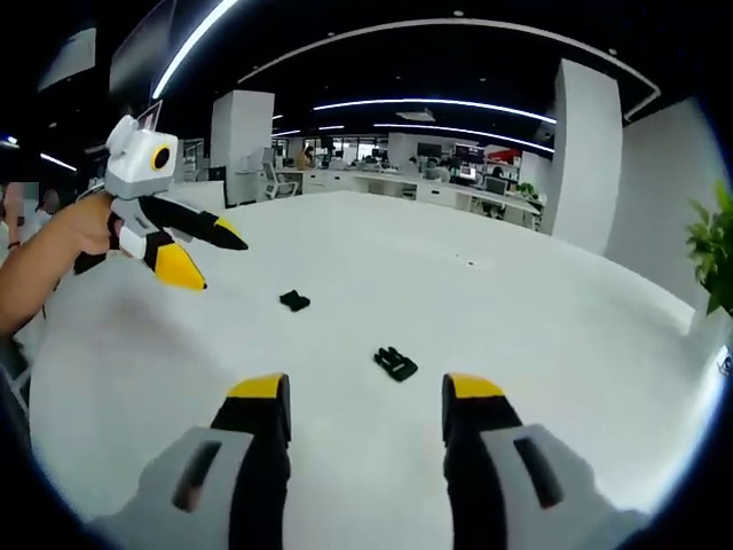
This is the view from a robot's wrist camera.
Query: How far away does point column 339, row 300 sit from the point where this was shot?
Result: Depth: 0.243 m.
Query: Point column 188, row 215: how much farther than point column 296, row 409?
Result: About 0.075 m further away.
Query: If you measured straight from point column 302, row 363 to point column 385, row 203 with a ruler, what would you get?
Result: Looks like 0.726 m.
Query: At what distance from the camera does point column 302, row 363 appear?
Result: About 0.162 m.
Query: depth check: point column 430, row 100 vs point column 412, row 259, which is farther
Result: Point column 430, row 100 is further away.
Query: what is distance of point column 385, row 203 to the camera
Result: Estimated at 0.810 m.
